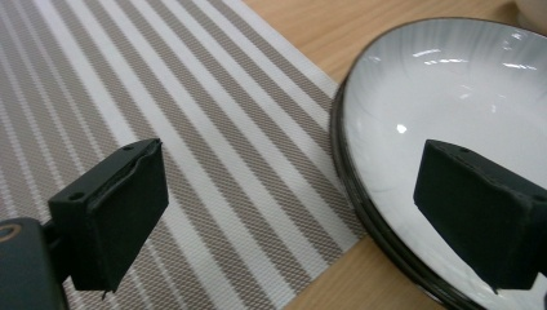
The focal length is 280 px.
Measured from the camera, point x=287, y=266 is 144 mm away.
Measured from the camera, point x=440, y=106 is 185 mm away.
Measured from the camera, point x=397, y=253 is 108 mm away.
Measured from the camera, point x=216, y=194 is 162 mm away.
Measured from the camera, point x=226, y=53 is 220 mm away.
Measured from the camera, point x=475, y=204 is 73 mm away.
